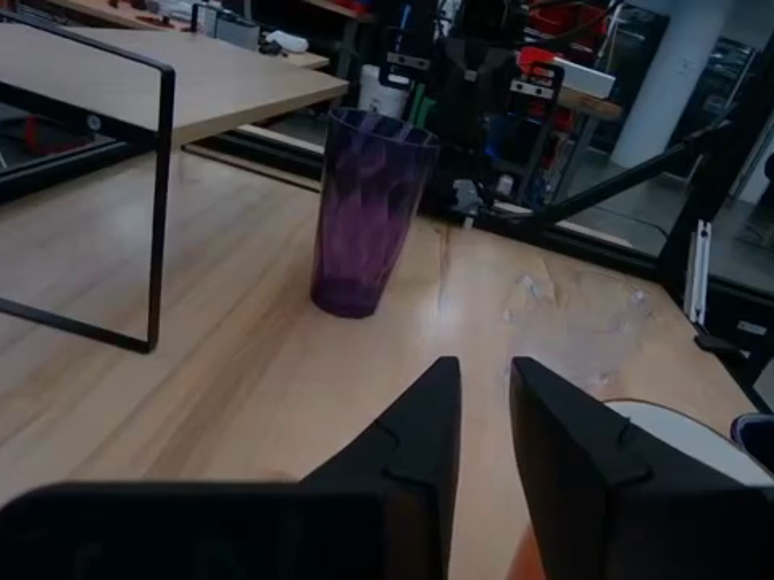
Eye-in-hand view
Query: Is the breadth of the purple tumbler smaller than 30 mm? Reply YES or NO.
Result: NO.
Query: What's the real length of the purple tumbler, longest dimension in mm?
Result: 169
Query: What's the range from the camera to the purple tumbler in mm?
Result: 371
